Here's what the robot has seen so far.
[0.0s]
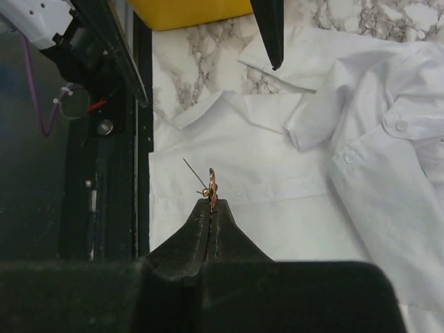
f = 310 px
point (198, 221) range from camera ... 113 mm
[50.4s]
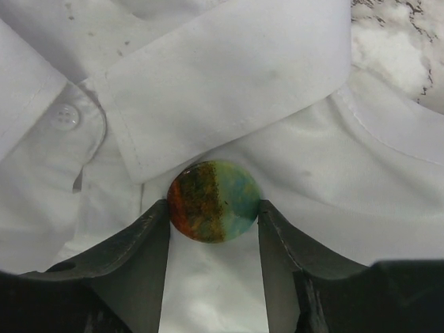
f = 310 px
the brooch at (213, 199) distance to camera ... 141 mm
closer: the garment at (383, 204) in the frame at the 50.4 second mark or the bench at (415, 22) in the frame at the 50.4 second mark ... the bench
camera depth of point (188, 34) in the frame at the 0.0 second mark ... 582 mm
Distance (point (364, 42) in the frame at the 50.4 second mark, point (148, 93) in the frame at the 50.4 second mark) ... 93 mm
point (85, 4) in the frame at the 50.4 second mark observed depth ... 124 mm
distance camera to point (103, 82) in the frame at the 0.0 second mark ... 529 mm
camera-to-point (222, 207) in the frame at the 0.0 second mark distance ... 132 mm
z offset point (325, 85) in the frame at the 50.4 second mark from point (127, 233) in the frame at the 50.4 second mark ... 29 mm
